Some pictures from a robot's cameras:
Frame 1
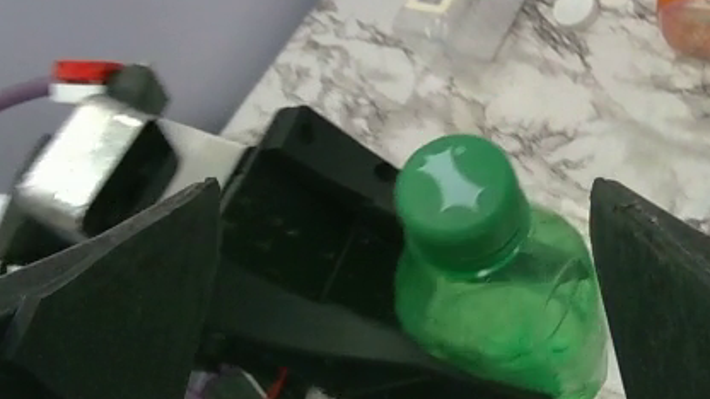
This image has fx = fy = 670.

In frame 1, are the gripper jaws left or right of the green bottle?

left

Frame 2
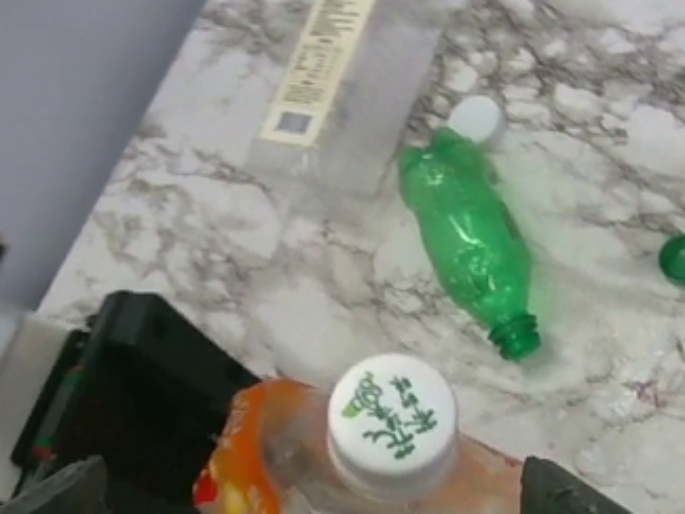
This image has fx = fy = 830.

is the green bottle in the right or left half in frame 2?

right

